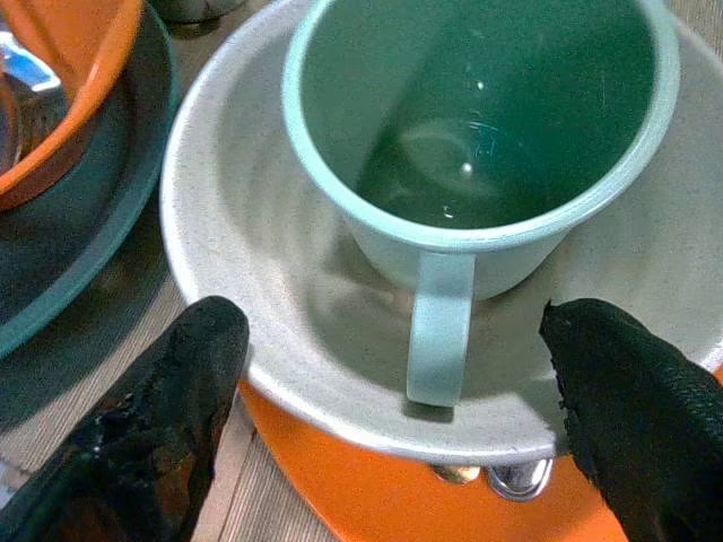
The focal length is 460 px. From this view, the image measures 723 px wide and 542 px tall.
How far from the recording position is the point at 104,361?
17.5 cm

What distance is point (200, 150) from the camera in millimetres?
123

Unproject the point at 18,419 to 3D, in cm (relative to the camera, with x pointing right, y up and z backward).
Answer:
(-12.7, -5.6, -16.8)

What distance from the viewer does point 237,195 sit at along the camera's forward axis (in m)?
0.13

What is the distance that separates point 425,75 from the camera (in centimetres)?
14.4

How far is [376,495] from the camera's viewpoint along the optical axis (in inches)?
6.08

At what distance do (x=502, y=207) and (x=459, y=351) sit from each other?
7.9cm

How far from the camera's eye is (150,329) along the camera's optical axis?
0.585 ft

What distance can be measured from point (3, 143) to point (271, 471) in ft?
0.55

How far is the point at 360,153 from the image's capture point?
15.4cm

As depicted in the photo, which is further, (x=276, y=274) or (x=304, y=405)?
(x=276, y=274)

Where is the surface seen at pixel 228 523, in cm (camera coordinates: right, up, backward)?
(-4.6, -8.9, -15.9)

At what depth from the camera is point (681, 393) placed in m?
0.06

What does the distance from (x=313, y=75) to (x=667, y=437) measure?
0.10m

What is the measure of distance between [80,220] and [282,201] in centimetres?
9.3

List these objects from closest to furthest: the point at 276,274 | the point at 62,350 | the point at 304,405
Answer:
the point at 304,405
the point at 276,274
the point at 62,350

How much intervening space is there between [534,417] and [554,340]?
0.02 m

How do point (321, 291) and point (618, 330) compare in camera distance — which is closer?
point (618, 330)

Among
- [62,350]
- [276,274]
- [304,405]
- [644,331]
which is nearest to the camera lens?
[644,331]

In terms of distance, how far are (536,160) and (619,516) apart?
10.7 cm

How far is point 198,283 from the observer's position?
0.11 meters

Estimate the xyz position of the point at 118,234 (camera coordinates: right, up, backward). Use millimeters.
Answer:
(-82, 11, -152)

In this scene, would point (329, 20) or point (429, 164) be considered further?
point (429, 164)
